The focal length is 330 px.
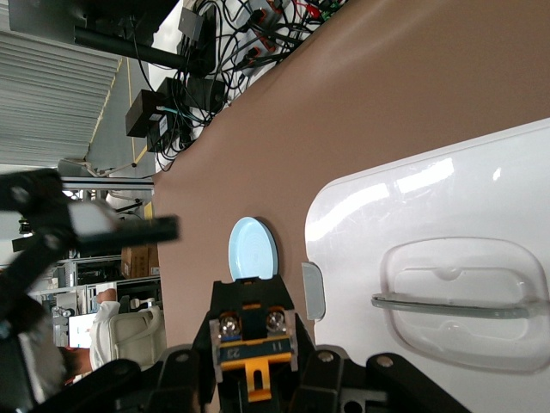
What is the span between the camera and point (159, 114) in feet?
3.62

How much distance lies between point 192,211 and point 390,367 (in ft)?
3.17

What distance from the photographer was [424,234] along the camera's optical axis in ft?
0.90

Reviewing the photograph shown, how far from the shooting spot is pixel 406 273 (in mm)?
288

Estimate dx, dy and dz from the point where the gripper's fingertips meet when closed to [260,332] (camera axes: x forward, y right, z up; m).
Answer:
(-0.044, 0.005, 0.015)

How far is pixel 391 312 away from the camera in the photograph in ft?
0.98

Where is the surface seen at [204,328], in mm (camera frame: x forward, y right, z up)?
(140, -31, -51)

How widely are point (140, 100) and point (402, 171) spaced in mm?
1031

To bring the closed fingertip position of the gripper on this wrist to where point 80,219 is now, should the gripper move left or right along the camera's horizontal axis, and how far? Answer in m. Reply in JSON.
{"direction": "left", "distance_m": 0.143}

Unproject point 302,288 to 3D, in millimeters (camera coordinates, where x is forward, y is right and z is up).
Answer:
(618, 48, -150)

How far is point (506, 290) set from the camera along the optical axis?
0.23 metres

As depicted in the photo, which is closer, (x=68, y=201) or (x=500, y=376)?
(x=500, y=376)

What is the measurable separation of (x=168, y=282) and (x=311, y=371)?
118.1cm

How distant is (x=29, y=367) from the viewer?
0.22m

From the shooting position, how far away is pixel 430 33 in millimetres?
420

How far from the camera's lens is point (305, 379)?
0.10 metres

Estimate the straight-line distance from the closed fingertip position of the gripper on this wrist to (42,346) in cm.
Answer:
17.7

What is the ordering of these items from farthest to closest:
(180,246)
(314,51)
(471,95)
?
(180,246) → (314,51) → (471,95)

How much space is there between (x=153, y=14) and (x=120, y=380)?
97.6 centimetres

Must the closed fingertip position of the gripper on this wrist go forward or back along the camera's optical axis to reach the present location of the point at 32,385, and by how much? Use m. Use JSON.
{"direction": "forward", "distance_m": 0.058}

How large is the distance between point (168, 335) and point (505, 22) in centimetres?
124.8

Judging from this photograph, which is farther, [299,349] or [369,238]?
[369,238]

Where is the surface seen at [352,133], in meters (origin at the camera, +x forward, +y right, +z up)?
(0.523, 0.119, 0.116)

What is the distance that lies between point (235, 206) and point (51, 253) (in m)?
0.57

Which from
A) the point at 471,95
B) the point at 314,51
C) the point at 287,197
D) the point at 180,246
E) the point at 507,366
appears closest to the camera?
the point at 507,366

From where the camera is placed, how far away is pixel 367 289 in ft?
1.05

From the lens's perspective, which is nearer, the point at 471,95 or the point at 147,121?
the point at 471,95
